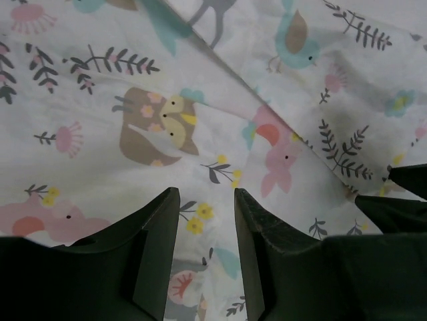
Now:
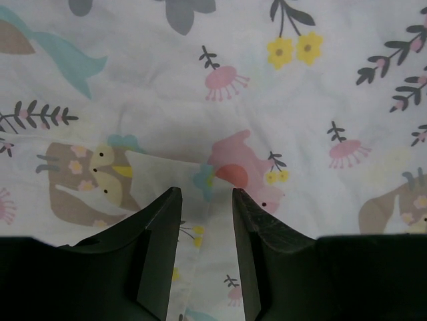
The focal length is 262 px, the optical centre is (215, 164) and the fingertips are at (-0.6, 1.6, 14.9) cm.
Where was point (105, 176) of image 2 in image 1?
[172, 122]
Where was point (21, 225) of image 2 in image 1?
[85, 159]
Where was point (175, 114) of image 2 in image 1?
[238, 78]
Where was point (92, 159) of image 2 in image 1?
[164, 106]
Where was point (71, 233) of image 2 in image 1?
[130, 171]
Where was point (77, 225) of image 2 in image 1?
[137, 163]
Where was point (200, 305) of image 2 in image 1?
[224, 243]
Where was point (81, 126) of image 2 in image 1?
[161, 77]
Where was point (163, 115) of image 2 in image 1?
[229, 78]
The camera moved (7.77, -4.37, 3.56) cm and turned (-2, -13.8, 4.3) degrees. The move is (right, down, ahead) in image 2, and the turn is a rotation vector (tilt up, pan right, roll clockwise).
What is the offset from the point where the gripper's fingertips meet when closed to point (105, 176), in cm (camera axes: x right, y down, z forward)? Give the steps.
Same point in image 1: (172, 122)
Lens distortion: small
Without the rotation = (172, 122) rotated by (2, 13.8, -4.3) degrees = (232, 114)
Disparity in x = 232 - 105 = 127 px
Pixels from centre = 232 - 215 = 17 px
Depth = (focal length * move right - pixels from centre * move ahead) / disparity = (262 * 7.77 - 17 * 3.56) / 127 = (2035.74 - 60.52) / 127 = 1975.22 / 127 = 15.6 cm
Right of the camera = (x - centre x) * depth / focal length = (105 - 215) * 15.6 / 262 = -6.5 cm
Down from the camera = (y - centre y) * depth / focal length = (176 - 164) * 15.6 / 262 = 0.7 cm
Offset = (right, down, depth) - fingertips = (-6.5, 0.7, 15.6) - (-0.6, 1.6, 14.9) = (-5.9, -0.9, 0.7) cm
Is that point where the fingertips would close? no
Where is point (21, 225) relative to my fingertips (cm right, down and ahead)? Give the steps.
Same point in image 1: (85, 159)
Lens distortion: small
Without the rotation = (85, 159) rotated by (2, 13.8, -4.3) degrees = (156, 157)
Disparity in x = 156 - 21 = 135 px
Pixels from centre = 156 - 215 = -59 px
Depth = (focal length * move right - pixels from centre * move ahead) / disparity = (262 * 7.77 - (-59) * 3.56) / 135 = (2035.74 - (-210.04)) / 135 = 2245.78 / 135 = 16.6 cm
Right of the camera = (x - centre x) * depth / focal length = (21 - 215) * 16.6 / 262 = -12.3 cm
Down from the camera = (y - centre y) * depth / focal length = (225 - 164) * 16.6 / 262 = 3.9 cm
Offset = (right, down, depth) - fingertips = (-12.3, 3.9, 16.6) - (-0.6, 1.6, 14.9) = (-11.7, 2.3, 1.7) cm
Is that point where the fingertips would close? no
